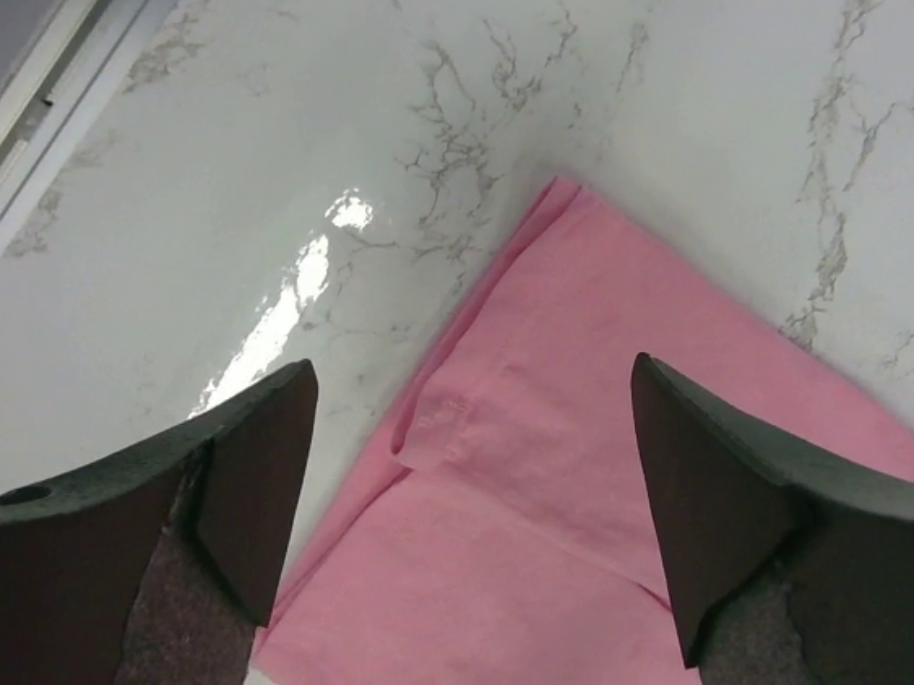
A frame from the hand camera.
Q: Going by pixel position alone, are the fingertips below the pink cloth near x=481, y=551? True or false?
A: False
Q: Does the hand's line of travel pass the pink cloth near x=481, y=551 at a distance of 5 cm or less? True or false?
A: False
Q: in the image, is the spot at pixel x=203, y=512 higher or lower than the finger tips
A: Lower
